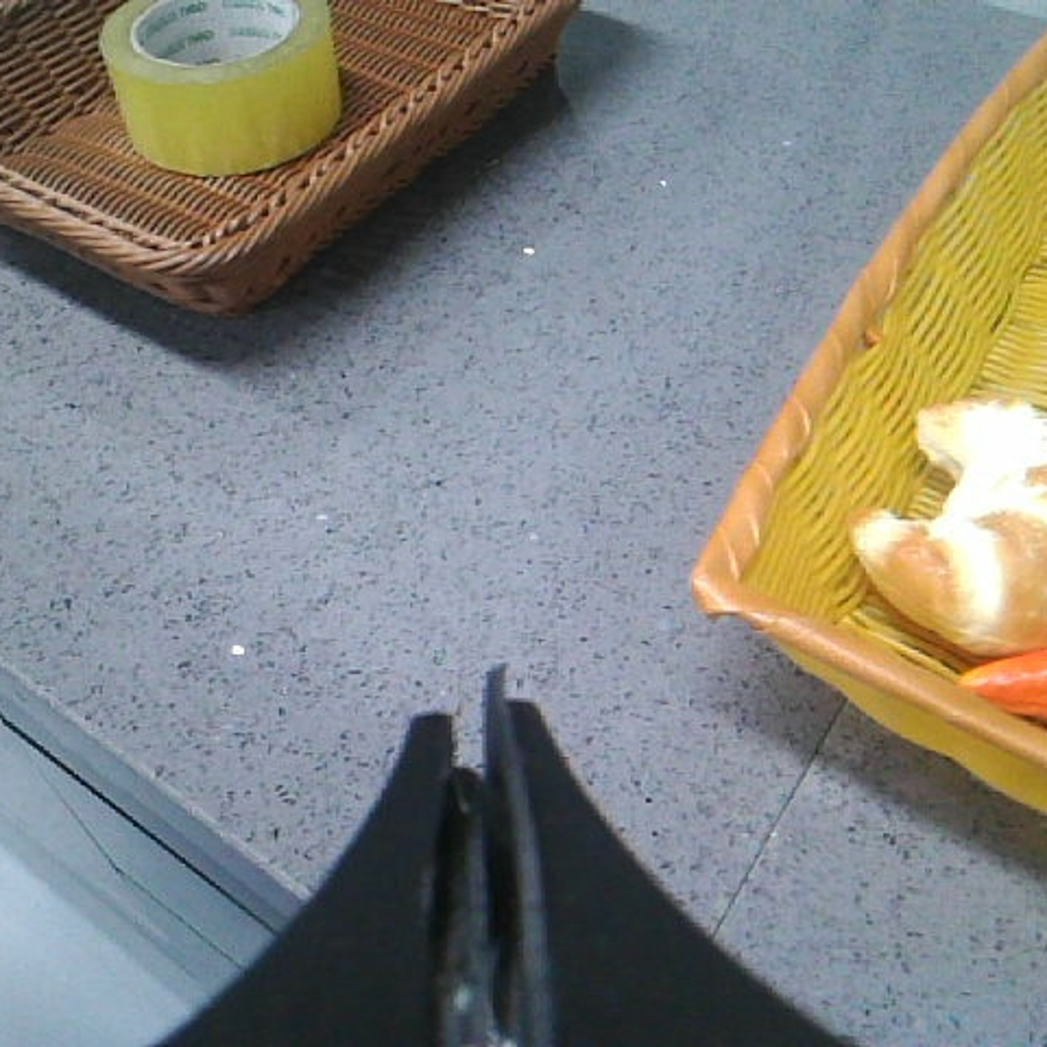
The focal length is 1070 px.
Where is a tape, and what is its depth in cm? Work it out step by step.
Position in the image: (225, 86)
Edge pixels: (114, 87), (339, 87)
Size in pixels = 339 - 114 = 225 px
Actual size ≈ 10.6 cm
Depth = focal length · actual size / size in pixels = 1070 · 10.6 / 225 = 50.4 cm
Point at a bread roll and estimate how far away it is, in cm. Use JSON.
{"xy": [1039, 555], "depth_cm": 31.1}
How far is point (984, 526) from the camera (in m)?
0.322
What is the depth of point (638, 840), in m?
0.321
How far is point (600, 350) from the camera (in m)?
0.459
